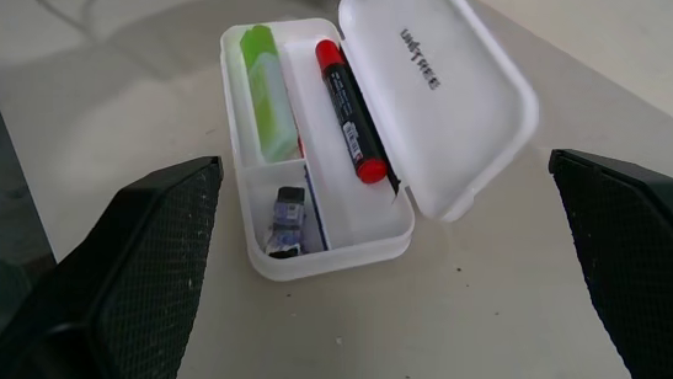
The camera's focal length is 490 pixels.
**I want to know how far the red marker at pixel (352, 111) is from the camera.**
29.4 cm

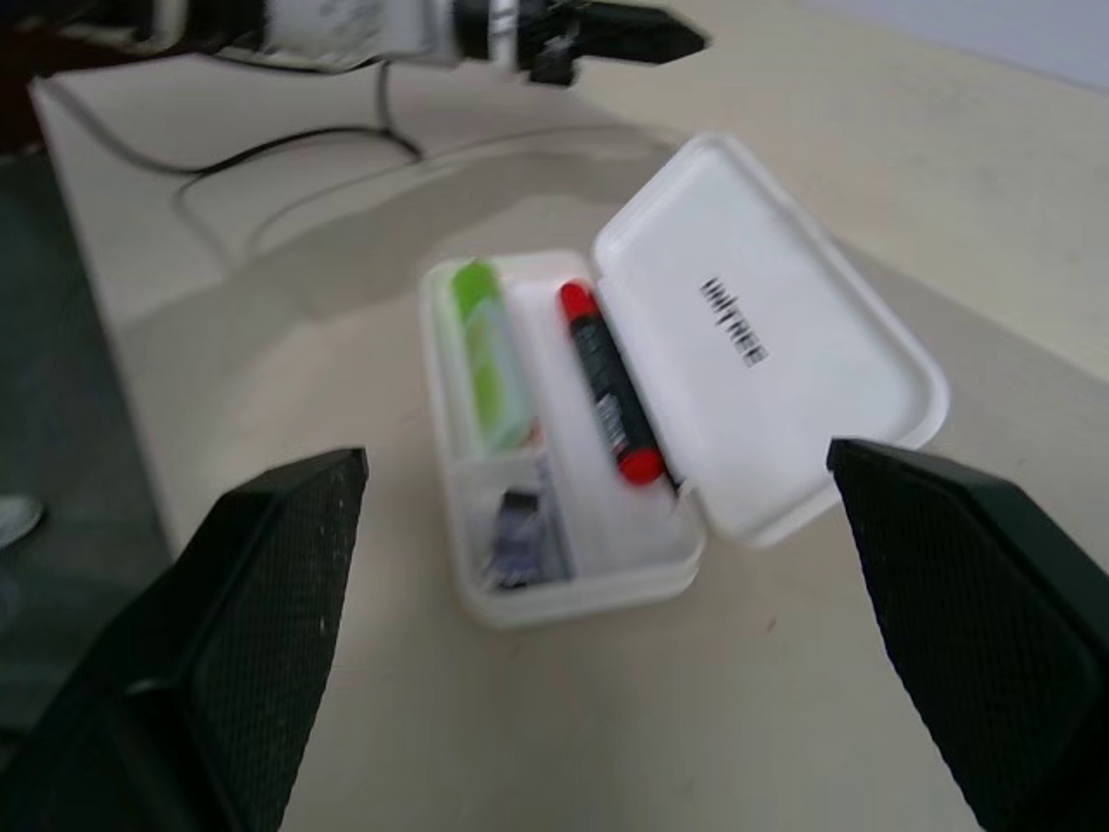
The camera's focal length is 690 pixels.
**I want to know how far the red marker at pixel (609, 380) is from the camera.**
27.6 cm

